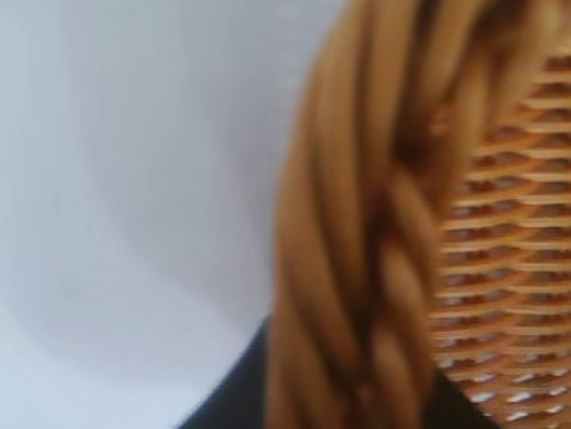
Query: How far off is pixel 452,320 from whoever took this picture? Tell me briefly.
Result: Along the camera's viewing axis, pixel 452,320 is 18.1 centimeters out.
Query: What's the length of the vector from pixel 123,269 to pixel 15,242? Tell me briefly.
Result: In the real scene, pixel 123,269 and pixel 15,242 are separated by 2.6 centimeters, point to point.
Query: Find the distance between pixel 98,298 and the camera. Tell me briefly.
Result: Measured from the camera, pixel 98,298 is 19.8 centimeters away.
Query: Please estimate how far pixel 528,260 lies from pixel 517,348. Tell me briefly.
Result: Pixel 517,348 lies at a distance from pixel 528,260 of about 2.4 centimeters.
